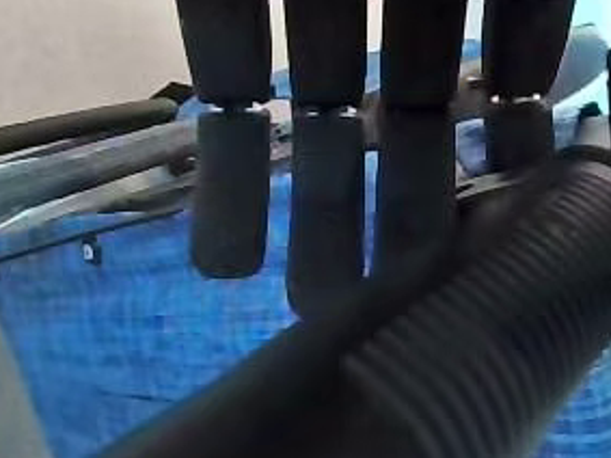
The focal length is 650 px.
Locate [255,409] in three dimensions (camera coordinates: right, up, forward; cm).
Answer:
(-0.5, -1.8, 6.5)

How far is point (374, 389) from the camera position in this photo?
2.47 inches

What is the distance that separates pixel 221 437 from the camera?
6.8 cm

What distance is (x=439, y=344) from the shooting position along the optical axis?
0.203 ft

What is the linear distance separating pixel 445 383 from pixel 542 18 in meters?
0.079

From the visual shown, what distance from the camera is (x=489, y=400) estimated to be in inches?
2.39

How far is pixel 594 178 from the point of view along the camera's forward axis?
0.082 meters

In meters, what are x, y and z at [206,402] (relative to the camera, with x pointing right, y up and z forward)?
(-0.010, -0.019, 0.073)

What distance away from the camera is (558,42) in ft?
0.383

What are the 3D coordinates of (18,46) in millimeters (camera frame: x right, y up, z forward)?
(-314, 202, 753)

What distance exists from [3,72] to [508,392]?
778mm

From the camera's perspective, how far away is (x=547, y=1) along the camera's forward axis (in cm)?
10.5

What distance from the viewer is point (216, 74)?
0.123m

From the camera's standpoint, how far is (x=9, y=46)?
746 mm
